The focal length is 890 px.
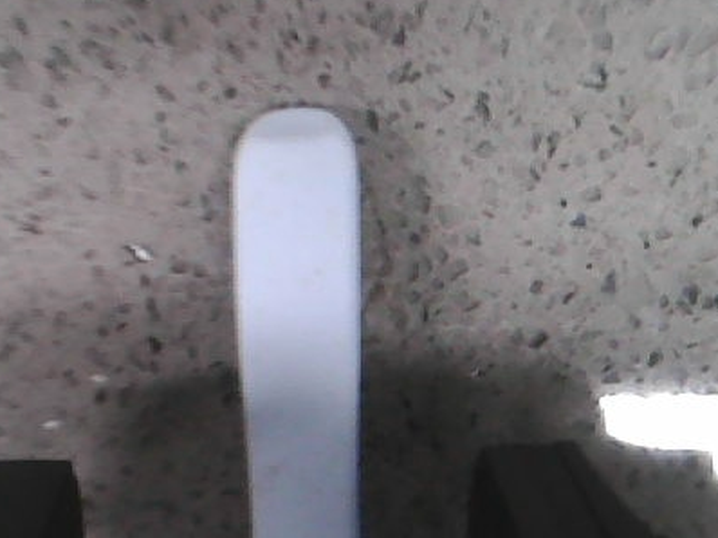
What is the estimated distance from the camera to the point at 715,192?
14.2cm

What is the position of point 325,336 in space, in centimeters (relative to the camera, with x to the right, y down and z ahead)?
(-0.5, 1.0, 12.6)

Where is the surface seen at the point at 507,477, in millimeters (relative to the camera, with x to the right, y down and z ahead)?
(16, 23, 100)

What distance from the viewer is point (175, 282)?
140 mm

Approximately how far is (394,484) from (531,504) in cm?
4.8

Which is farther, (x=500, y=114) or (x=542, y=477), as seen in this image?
(x=500, y=114)

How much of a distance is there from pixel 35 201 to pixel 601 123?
90mm

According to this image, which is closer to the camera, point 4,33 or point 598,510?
point 598,510

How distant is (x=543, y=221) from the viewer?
0.468 ft

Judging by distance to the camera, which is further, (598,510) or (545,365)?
(545,365)

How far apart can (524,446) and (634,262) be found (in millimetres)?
49

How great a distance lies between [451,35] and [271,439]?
6.8 centimetres

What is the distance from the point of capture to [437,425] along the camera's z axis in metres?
0.14

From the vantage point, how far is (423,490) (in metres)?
0.14

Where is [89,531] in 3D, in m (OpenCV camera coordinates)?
(-0.044, 0.043, 0.141)

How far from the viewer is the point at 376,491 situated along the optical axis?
141 millimetres

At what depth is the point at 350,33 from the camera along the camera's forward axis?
5.51 inches

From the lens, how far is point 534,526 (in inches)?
3.62

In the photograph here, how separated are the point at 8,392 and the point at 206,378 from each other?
0.109 feet

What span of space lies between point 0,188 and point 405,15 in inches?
2.77

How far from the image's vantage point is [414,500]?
142 mm
